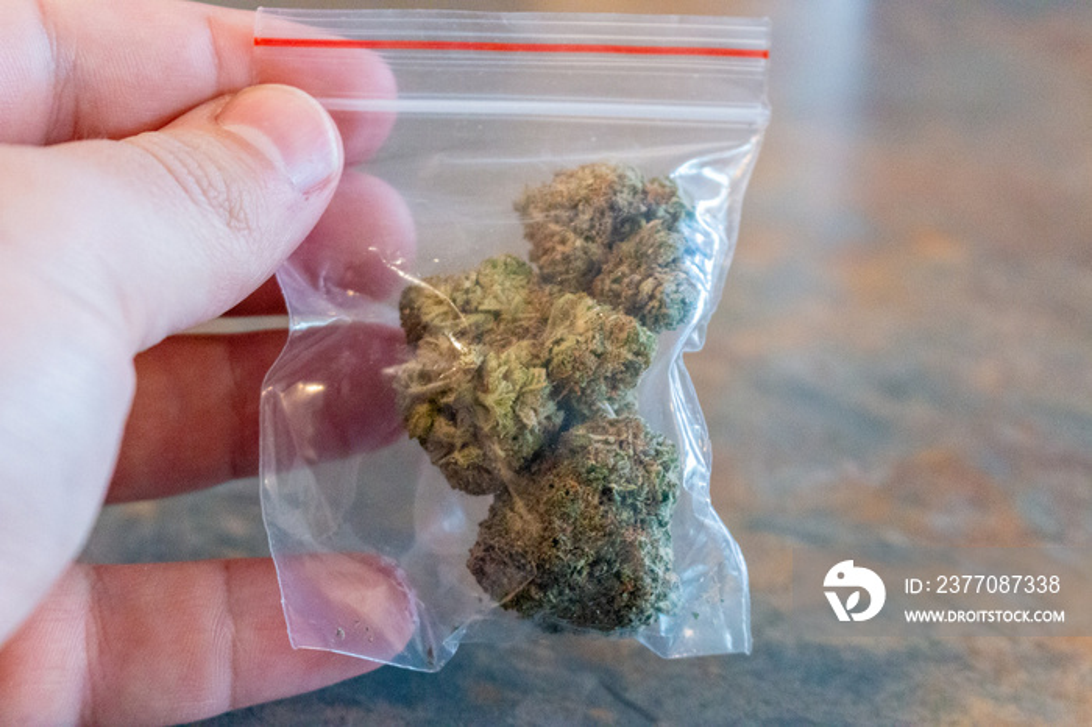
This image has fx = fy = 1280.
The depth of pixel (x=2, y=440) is 12.5 centimeters.
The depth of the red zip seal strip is 16.4 centimeters.
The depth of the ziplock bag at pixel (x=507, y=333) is 15.1 centimeters.
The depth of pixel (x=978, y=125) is 21.9 centimeters.
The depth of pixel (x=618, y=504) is 14.4 centimeters.
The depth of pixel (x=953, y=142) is 21.8 centimeters.
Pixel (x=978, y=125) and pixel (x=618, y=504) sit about 11.5 centimeters from each other.
